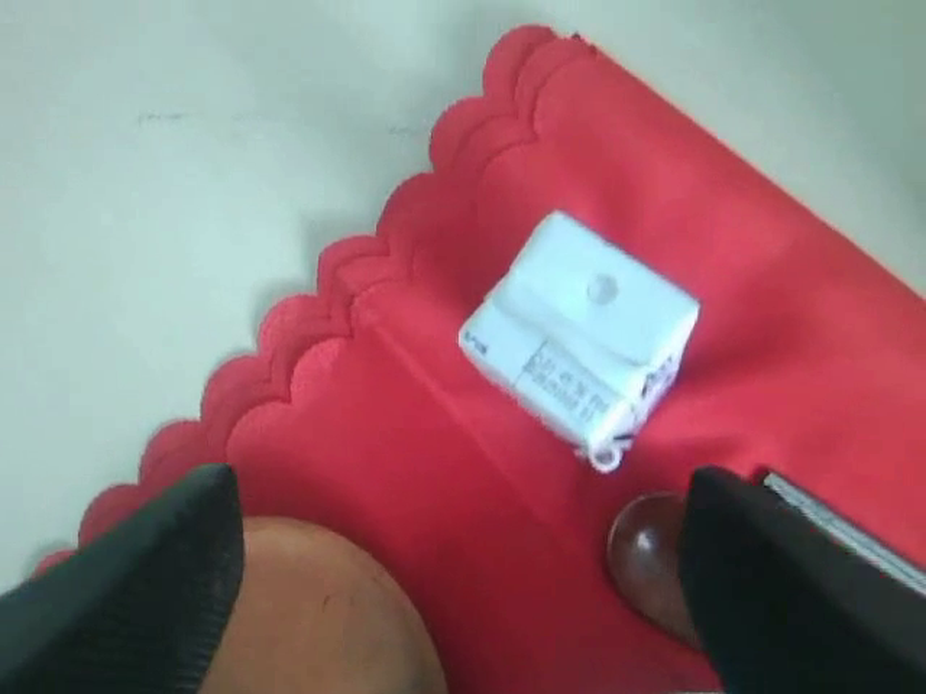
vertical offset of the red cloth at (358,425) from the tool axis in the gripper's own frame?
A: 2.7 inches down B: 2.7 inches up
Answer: A
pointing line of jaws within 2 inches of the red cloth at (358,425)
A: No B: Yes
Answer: A
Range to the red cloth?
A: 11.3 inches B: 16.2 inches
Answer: A
